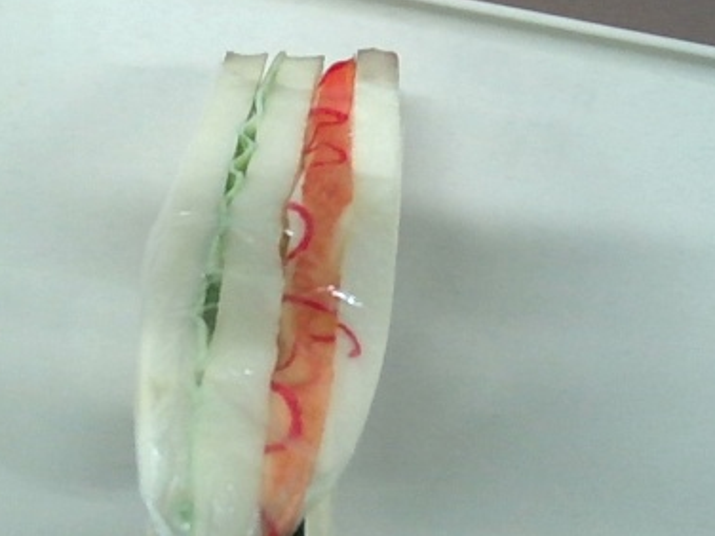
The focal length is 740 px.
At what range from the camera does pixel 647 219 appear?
0.263 meters

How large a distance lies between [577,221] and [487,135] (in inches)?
1.73

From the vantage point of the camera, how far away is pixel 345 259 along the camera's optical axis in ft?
0.462

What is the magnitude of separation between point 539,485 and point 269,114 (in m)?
0.193

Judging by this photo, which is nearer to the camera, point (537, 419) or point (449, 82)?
point (449, 82)

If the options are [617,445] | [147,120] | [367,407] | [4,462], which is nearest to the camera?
[367,407]

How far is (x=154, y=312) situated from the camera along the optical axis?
0.441ft

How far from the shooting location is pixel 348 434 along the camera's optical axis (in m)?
0.133

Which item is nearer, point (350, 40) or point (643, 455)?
point (350, 40)

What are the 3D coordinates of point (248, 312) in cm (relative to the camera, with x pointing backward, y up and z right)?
(-13.2, -0.8, -2.0)

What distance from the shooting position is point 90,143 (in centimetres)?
23.9

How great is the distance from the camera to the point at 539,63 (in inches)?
9.72

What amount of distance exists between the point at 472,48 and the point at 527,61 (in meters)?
0.019

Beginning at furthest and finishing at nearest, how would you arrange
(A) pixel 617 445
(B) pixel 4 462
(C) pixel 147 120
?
(A) pixel 617 445 → (B) pixel 4 462 → (C) pixel 147 120

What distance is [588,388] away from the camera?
0.277 metres

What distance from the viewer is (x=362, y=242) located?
0.469 ft

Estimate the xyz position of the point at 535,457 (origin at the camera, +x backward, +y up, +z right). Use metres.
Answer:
(-0.282, -0.071, 0.066)

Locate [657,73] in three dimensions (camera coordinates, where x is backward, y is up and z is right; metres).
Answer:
(-0.251, 0.064, 0.098)

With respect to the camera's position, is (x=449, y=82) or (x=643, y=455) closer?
(x=449, y=82)

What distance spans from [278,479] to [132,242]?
5.72 inches

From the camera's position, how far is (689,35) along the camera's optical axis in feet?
0.820

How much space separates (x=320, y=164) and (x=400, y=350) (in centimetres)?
12.9

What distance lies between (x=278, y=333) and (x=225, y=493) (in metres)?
0.029
